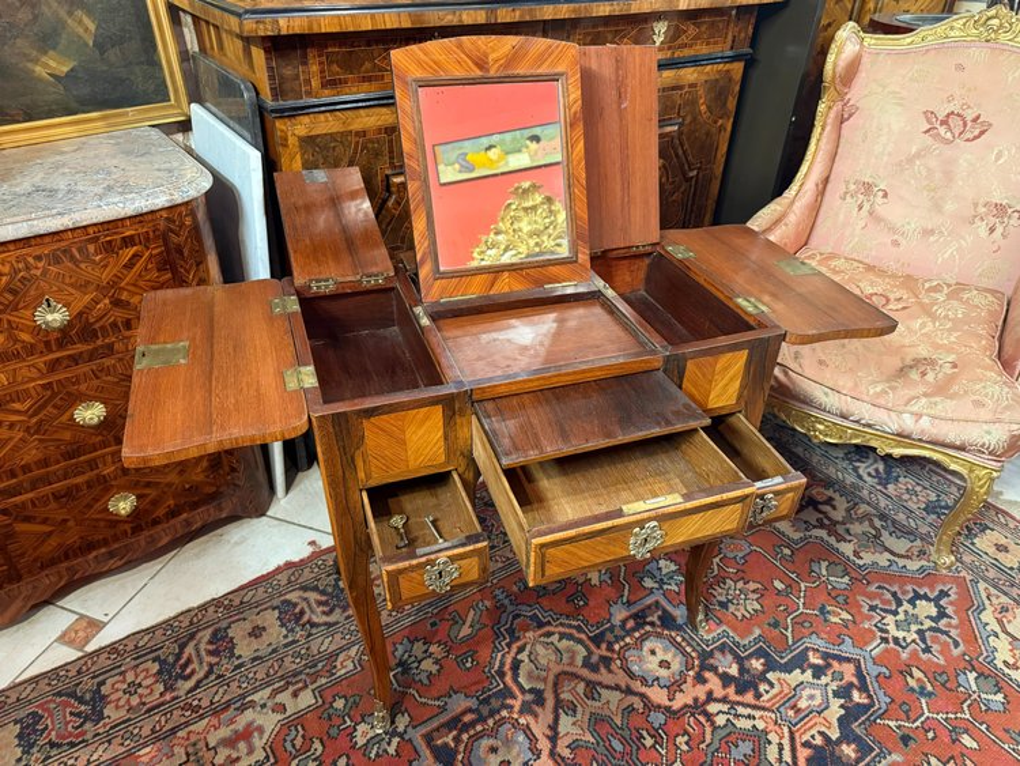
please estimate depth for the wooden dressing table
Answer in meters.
1.51 meters
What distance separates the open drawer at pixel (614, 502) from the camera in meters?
1.45 meters
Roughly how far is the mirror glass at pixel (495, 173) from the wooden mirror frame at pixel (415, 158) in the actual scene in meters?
0.15 meters
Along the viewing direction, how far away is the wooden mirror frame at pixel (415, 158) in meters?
1.52 meters
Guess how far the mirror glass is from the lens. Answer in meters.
1.57 meters
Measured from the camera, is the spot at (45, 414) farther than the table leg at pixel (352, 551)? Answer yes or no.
Yes
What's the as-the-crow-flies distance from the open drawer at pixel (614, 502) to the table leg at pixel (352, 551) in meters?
0.45 meters
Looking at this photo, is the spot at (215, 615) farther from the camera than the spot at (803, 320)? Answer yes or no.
Yes
